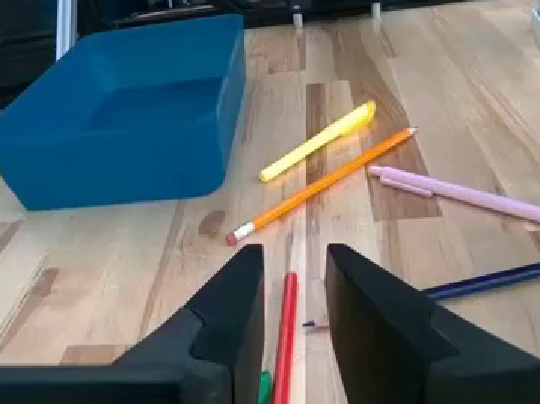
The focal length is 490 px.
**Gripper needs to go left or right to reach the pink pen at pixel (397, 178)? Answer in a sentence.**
To bring the tool in line with the pink pen at pixel (397, 178), nudge it right.

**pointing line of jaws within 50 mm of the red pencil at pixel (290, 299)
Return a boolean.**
False

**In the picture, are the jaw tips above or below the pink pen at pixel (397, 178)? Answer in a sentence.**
The jaw tips appear below the pink pen at pixel (397, 178) in the picture.

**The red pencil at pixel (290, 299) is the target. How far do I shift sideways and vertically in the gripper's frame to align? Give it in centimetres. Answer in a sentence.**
Aligning the claw with the red pencil at pixel (290, 299) in the gripper's own frame takes 1.0 cm to the right and 10.4 cm down.

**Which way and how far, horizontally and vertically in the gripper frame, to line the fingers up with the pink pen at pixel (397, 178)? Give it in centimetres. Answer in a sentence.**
To center the pink pen at pixel (397, 178) on the tool axis, the gripper moves 9.2 cm to the right and 6.6 cm down.

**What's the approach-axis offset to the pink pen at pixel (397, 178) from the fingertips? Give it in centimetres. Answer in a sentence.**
Counting only the direction the gripper points, the pink pen at pixel (397, 178) is ahead of the jaw tips by 23.1 cm.

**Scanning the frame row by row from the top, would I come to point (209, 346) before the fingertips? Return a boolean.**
False.

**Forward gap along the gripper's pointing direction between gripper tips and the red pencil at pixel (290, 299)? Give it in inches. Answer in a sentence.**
The axial distance from the jaws to the red pencil at pixel (290, 299) is 5.5 in.

